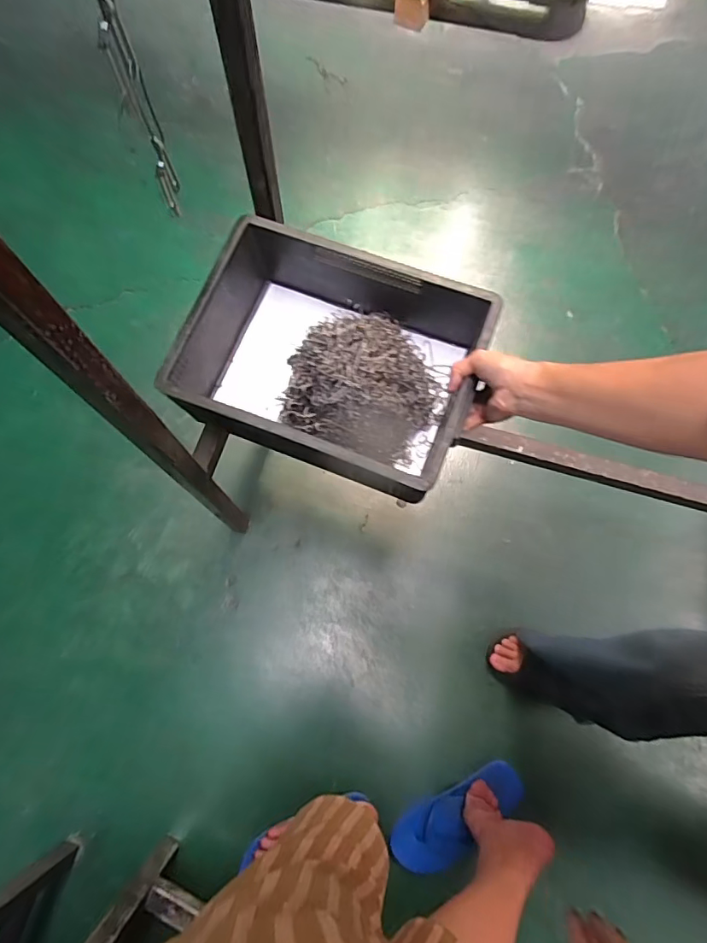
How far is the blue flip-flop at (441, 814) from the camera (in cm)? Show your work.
Opposite edges: (394, 860), (519, 776)
Physical size ≈ 25.4 cm
Size in the image = sqrt((519 - 394)^2 + (860 - 776)^2) = 151 px
Focal length ≈ 490 px
Distance = focal length * physical size / size in the image = 490 * 25.4 / 151 = 82.4 cm
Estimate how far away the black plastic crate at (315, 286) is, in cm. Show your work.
Opposite edges: (194, 303), (469, 409)
Physical size ≈ 36.6 cm
Size in the image = sqrt((469 - 194)^2 + (409 - 303)^2) = 295 px
Distance = focal length * physical size / size in the image = 490 * 36.6 / 295 = 60.8 cm
